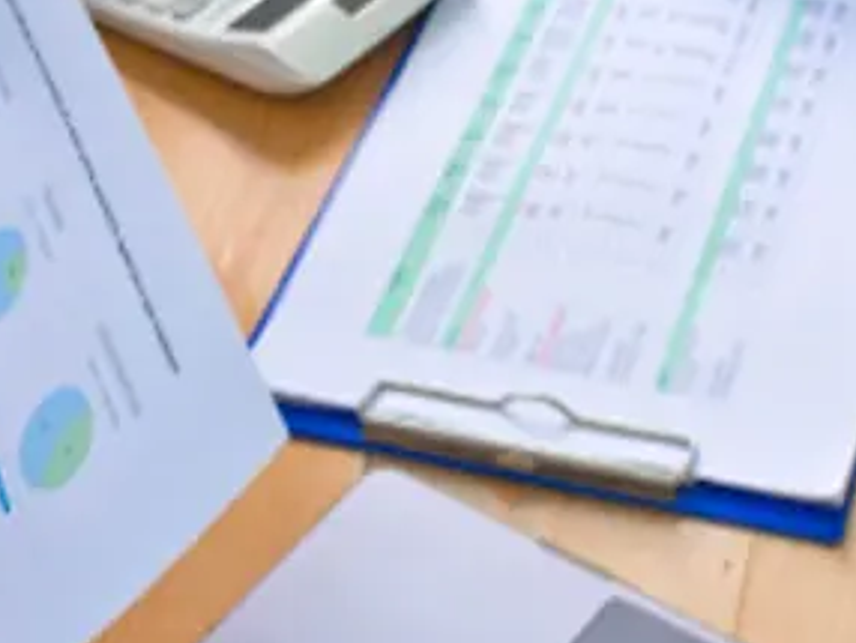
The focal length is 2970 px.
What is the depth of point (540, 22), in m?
1.021
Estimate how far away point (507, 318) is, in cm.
92.1
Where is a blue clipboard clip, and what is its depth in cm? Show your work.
Location: (528, 441)
Edge pixels: (360, 408), (695, 471)
Span in the image = √((695 − 360)² + (471 − 408)²) = 341 px
Actual span ≈ 10.2 cm
Distance = focal length × actual span ÷ span in the image = 2970 × 10.2 ÷ 341 = 88.8 cm
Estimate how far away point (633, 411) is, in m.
0.890
